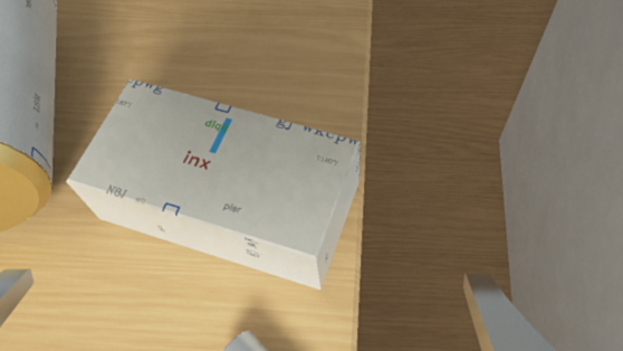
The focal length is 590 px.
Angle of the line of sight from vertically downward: 29 degrees
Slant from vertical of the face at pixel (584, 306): 0 degrees
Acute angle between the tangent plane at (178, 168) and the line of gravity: 90 degrees
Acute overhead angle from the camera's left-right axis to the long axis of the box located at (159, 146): 20 degrees
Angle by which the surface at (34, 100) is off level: 80 degrees
